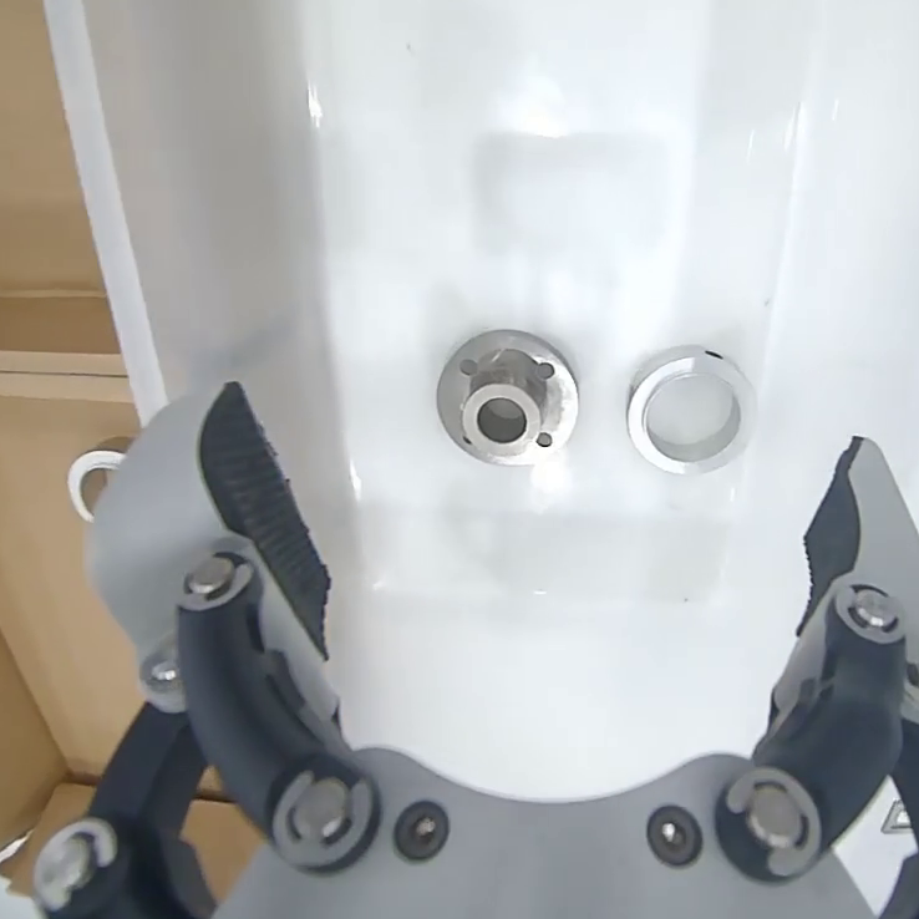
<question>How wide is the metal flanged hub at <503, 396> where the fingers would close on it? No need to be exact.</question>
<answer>5 cm</answer>
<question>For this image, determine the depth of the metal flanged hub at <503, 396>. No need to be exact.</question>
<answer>22 cm</answer>
